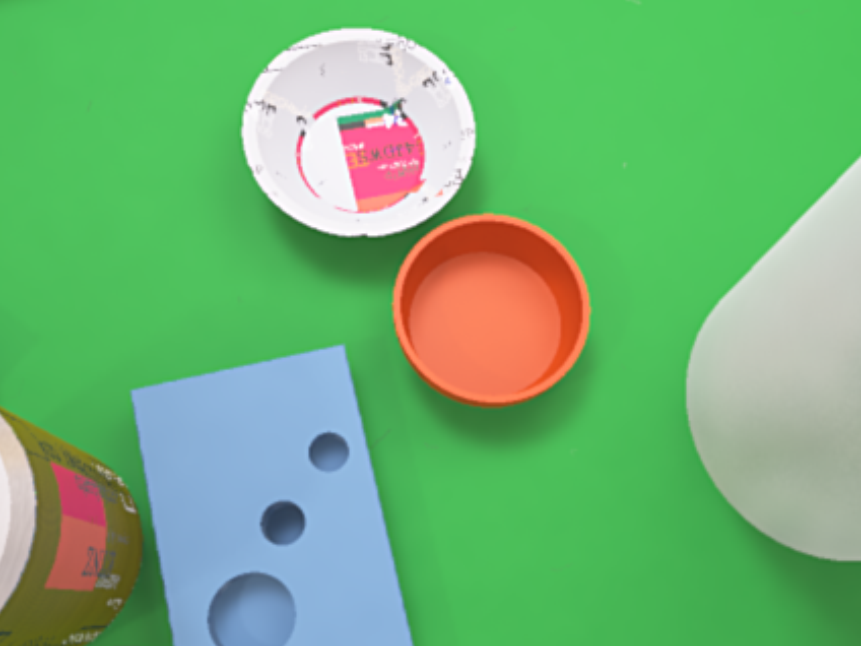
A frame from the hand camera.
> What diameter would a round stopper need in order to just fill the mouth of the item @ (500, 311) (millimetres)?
66
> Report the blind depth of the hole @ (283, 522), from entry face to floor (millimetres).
17
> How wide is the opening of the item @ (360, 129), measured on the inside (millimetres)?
76
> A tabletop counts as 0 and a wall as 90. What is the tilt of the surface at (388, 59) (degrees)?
58
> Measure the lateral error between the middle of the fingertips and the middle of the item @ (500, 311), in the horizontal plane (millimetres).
118
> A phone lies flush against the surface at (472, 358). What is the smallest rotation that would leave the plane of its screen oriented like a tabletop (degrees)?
0
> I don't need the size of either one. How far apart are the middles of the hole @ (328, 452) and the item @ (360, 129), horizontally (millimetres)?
120
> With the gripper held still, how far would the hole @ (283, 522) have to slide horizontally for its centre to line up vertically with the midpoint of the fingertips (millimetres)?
67
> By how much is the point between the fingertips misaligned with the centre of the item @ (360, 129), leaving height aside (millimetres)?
187
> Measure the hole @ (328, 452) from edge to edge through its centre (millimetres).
14
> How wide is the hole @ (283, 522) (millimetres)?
15
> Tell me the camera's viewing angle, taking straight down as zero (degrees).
18
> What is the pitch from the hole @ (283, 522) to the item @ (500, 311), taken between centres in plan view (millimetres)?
104
